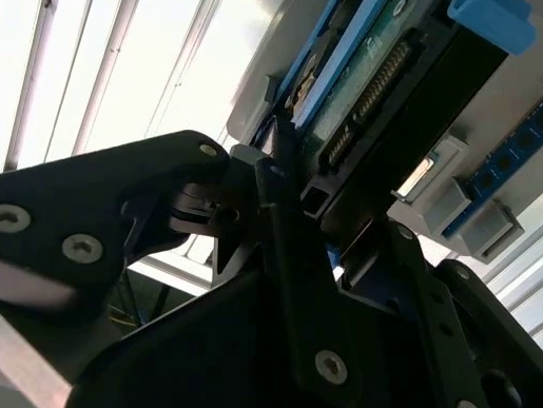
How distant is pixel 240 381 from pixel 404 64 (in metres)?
0.072

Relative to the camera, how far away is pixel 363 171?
0.103 metres

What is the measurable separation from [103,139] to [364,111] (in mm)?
233

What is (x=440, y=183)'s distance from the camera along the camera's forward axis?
0.265 metres

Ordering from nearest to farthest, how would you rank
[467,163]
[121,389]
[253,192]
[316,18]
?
[121,389], [253,192], [316,18], [467,163]

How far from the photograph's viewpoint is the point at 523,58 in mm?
226

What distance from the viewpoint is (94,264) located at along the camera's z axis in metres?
0.068

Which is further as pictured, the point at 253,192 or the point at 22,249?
the point at 253,192

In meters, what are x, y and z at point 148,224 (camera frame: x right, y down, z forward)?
(-0.028, 0.005, 0.098)

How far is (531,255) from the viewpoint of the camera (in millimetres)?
316

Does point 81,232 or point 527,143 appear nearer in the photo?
point 81,232

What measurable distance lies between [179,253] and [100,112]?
124 millimetres

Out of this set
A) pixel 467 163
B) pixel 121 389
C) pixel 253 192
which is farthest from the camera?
pixel 467 163

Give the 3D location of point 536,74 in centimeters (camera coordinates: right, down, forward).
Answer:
(15.3, -7.5, 23.0)

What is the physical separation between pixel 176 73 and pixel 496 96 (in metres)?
0.192

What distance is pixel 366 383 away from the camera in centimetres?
7.3

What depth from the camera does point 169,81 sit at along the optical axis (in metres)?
0.258

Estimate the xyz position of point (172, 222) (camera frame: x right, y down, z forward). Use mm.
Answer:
(-24, 5, 104)

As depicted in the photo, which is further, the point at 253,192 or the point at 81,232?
the point at 253,192

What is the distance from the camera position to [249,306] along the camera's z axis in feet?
0.258

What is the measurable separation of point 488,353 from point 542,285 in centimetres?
29.0

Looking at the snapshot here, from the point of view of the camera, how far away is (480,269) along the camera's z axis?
12.90 inches

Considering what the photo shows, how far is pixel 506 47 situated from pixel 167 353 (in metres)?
0.085
